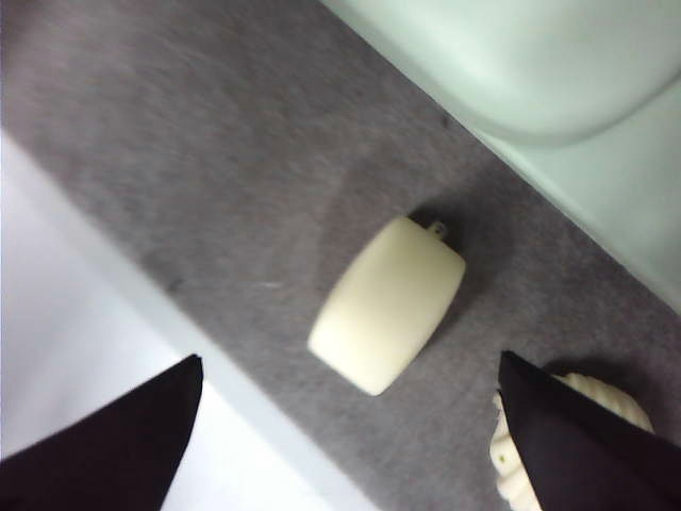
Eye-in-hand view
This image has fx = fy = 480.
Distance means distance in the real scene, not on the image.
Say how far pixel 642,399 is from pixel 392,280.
0.105 meters
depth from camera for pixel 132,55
0.220 meters
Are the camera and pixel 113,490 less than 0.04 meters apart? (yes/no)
No
